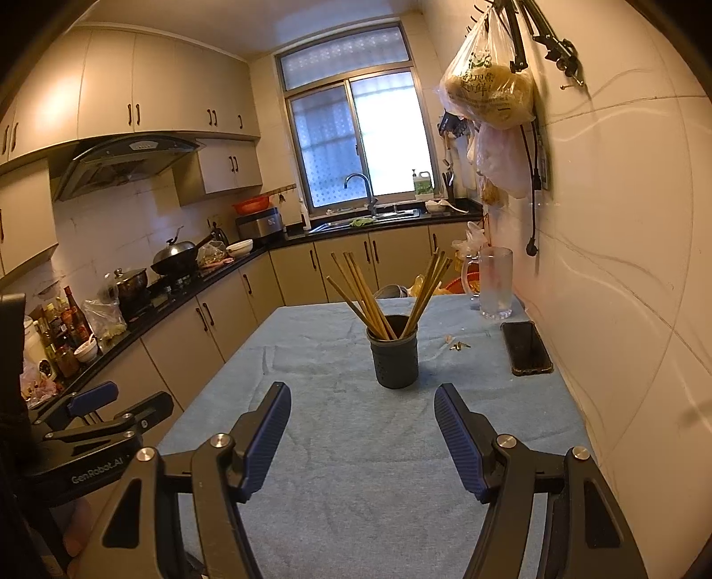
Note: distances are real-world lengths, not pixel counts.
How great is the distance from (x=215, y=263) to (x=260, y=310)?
1.471ft

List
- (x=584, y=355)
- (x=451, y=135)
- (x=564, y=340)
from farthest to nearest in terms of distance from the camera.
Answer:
(x=451, y=135), (x=564, y=340), (x=584, y=355)

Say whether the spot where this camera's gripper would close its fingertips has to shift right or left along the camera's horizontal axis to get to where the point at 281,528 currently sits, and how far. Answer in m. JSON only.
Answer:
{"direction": "left", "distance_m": 0.097}

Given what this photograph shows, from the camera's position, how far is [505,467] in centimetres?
7.2

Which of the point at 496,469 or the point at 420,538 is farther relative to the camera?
the point at 420,538

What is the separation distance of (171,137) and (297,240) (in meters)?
1.113

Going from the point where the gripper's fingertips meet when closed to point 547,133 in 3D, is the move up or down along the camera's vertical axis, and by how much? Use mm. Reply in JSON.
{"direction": "up", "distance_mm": 480}

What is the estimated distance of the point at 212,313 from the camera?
1.345m

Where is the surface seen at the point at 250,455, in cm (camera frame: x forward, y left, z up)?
(7.9, 3.8, -4.8)

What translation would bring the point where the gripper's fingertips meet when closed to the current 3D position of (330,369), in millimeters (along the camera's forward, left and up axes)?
(402, 60, -72)

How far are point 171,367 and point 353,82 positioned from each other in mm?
2450

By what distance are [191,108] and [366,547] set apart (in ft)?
7.128

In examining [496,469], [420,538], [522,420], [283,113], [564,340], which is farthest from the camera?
[283,113]

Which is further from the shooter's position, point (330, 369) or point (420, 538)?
point (330, 369)

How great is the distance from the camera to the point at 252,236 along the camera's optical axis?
1804 mm

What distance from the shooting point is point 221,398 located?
491 mm

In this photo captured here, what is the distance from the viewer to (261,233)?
69.98 inches

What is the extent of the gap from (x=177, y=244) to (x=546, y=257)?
1.747 meters

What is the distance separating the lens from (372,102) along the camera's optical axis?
177.7 cm

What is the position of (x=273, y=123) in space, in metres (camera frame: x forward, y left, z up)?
(1.926, 0.779, 1.709)

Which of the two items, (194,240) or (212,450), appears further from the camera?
(194,240)

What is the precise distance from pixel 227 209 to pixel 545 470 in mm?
2574

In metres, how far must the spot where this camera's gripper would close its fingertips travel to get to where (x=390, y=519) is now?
0.234

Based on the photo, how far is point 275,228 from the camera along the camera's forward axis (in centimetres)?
184.6

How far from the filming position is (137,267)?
127.8 centimetres

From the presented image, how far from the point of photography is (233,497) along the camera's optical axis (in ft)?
0.216

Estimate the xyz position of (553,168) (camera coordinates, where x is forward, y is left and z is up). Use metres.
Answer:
(0.478, -0.474, 0.360)
